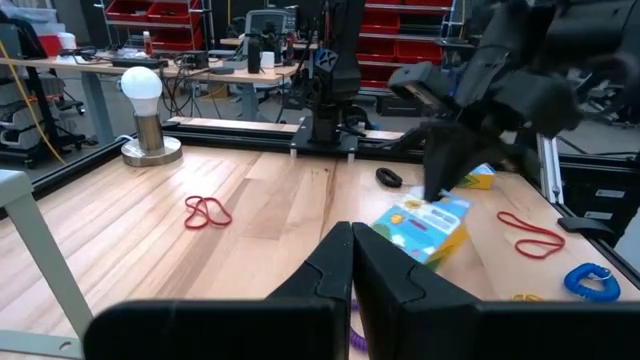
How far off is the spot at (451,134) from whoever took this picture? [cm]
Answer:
29.6 centimeters
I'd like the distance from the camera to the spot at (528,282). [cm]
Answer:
33.2 centimeters
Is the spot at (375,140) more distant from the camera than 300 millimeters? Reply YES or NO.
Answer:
YES
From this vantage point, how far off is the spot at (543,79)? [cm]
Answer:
25.2 centimeters
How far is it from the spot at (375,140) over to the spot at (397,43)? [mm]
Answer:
3510 millimeters
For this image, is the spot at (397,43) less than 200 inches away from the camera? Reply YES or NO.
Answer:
YES
